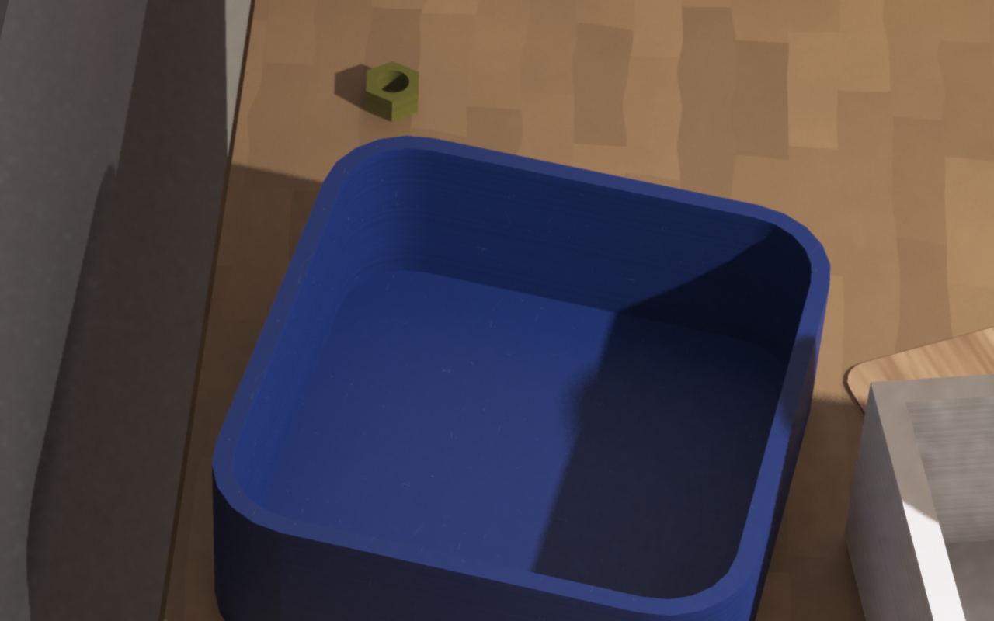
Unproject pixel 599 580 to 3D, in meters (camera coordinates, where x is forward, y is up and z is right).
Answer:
(1.202, -0.088, 0.034)

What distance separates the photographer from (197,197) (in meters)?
1.730

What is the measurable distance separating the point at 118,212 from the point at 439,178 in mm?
183

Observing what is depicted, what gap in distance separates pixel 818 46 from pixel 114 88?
0.872 ft

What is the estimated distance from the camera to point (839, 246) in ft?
4.323

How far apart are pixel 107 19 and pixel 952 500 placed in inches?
13.91

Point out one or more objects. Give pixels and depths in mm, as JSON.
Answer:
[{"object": "bin", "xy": [518, 398], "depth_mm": 1256}]

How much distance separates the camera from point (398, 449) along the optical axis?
1.237 m

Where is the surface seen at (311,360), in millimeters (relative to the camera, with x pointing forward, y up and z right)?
(1252, -17, -63)

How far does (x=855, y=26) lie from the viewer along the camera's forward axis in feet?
4.593

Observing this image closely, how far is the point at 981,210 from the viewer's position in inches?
52.50

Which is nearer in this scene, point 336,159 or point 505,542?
point 505,542

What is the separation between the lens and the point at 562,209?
1.257 meters

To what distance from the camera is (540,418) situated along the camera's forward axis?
125.0cm

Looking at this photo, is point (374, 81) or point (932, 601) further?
point (374, 81)

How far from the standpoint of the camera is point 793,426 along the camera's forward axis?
117.8 cm

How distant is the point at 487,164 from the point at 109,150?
173 mm

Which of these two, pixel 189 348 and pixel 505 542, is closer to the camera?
pixel 505 542
